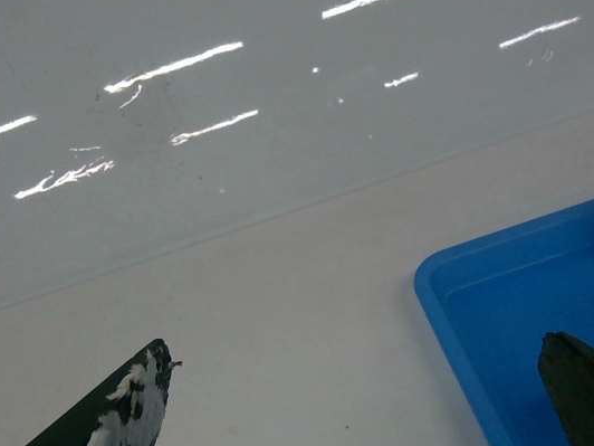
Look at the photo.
<question>what is distance of the point at x=213, y=377 to the camera</question>
<answer>roughly 38.9 centimeters</answer>
<question>What is the depth value of the point at x=309, y=97?</question>
<answer>roughly 50.6 centimeters</answer>
<question>I want the one farther from the camera, the point at x=370, y=96 or the point at x=390, y=372.</question>
<answer>the point at x=370, y=96</answer>
<question>Estimate the camera's range to the point at x=90, y=124.</question>
<answer>roughly 50.6 centimeters</answer>
<question>Checking: how far is the point at x=587, y=51 from my camera right now?</question>
<answer>roughly 50.5 centimeters</answer>
<question>Checking: how far is the point at x=390, y=372 from the point at x=309, y=97?</question>
<answer>roughly 30.9 centimeters</answer>
<question>what's the real distance the point at x=90, y=124 to the point at x=80, y=135</question>
<answer>roughly 1.7 centimeters</answer>
